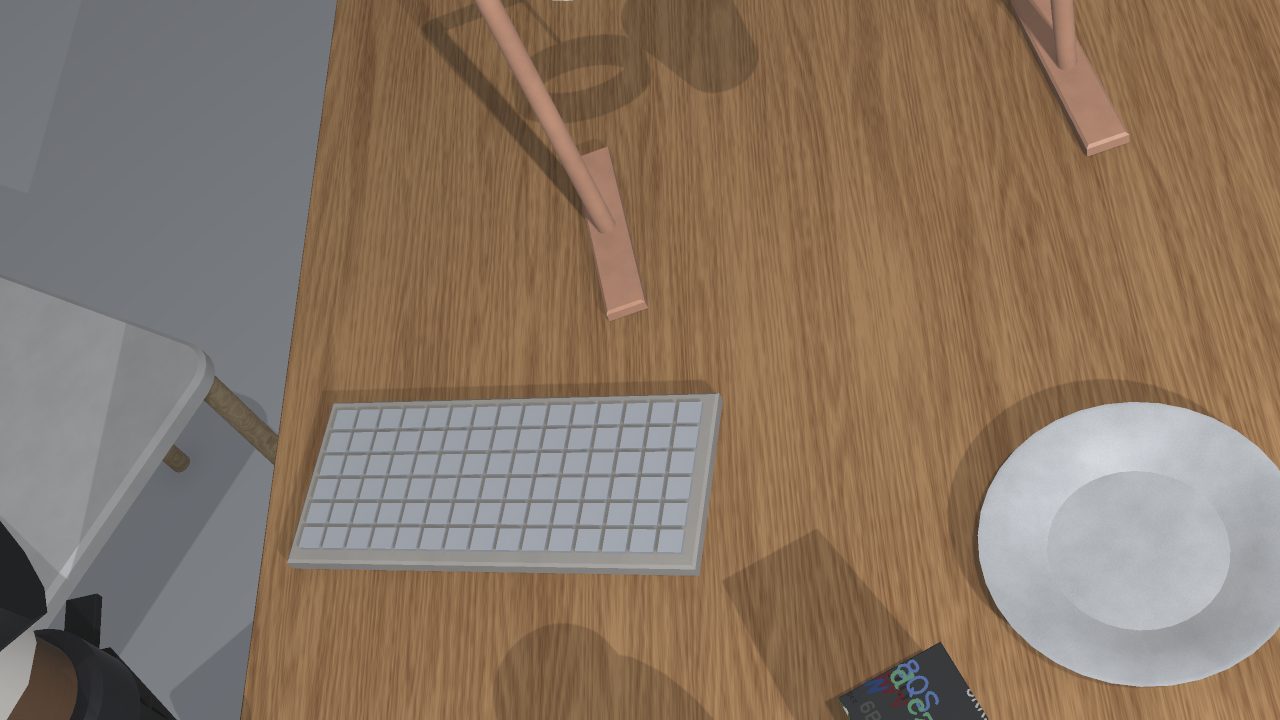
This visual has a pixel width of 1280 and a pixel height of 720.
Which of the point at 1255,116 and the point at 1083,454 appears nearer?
the point at 1083,454

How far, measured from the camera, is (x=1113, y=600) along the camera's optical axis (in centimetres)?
83.2

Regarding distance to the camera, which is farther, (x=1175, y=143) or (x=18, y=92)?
(x=18, y=92)

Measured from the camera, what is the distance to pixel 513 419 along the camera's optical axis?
101.3 cm

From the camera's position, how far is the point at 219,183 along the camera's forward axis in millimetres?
2403

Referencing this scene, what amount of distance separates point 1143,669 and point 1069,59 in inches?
17.79

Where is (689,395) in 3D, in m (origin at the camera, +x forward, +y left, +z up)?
(0.983, -0.034, -0.024)

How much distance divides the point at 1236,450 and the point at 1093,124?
0.27 metres

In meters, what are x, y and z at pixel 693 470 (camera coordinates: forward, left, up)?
(0.950, -0.035, -0.073)

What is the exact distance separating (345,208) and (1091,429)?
638mm

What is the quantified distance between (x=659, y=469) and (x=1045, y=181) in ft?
1.11

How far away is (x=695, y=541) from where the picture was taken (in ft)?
3.03

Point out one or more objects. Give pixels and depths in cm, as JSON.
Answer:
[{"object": "plate", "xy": [1136, 544], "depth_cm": 84.5}]

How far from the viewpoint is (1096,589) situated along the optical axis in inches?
33.01

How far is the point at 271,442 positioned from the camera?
1670 mm

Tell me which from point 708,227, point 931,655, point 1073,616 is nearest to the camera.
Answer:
point 931,655

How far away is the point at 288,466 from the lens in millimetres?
1074

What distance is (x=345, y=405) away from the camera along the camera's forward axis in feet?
3.51
